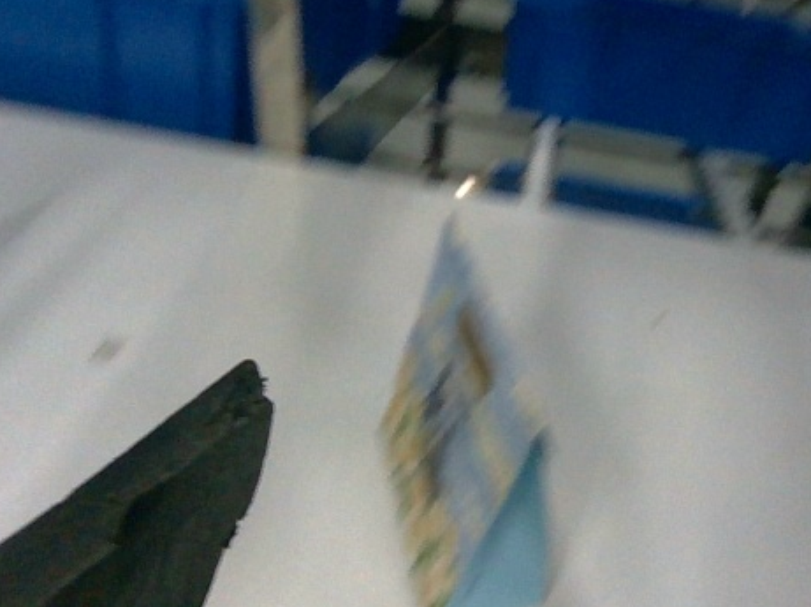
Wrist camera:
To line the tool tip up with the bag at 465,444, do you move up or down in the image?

Down.

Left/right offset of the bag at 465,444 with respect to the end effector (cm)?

Left 2.0 cm.

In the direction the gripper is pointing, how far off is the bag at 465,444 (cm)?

14.0 cm.

